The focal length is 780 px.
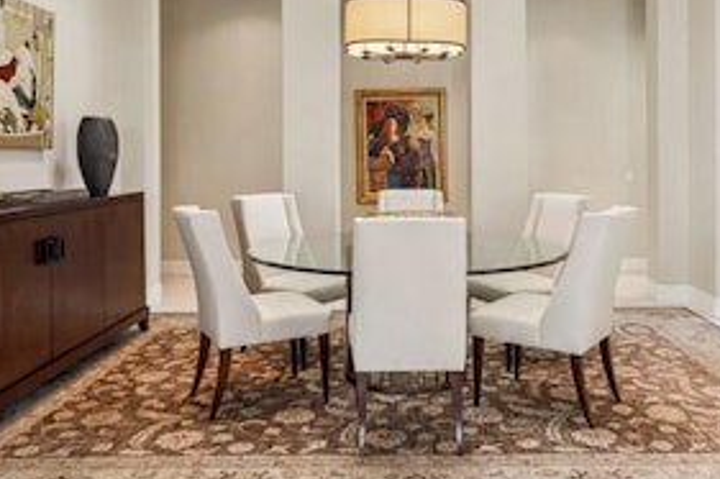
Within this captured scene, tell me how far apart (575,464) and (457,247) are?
2.96 feet

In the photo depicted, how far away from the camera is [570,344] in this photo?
326cm

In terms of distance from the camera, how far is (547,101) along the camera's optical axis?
748 cm

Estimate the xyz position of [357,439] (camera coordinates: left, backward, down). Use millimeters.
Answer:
(1, -3181, 771)

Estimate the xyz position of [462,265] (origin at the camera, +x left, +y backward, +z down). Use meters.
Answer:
(-0.39, -2.97, 0.09)

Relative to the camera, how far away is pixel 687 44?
18.4 ft

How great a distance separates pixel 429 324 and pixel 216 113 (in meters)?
5.28

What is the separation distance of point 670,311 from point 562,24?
3.18m

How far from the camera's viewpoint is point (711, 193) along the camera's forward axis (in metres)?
5.36

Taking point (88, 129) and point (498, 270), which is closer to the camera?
point (498, 270)

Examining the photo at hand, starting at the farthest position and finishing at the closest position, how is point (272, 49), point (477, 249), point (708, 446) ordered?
point (272, 49) → point (477, 249) → point (708, 446)

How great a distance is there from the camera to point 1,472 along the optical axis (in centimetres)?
301

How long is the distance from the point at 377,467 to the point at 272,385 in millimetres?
1167

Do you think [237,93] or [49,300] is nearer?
[49,300]

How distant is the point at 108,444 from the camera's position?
327 cm

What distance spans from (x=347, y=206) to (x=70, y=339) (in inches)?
167

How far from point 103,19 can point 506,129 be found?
301 centimetres

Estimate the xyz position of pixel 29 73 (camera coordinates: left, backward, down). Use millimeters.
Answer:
(1832, -4391, -943)

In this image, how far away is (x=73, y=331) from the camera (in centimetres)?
404

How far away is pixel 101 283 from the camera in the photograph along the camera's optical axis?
4.39 metres

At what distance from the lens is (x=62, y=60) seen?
16.2 ft

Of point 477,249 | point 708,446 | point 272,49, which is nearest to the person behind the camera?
point 708,446

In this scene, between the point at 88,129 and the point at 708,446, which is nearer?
the point at 708,446
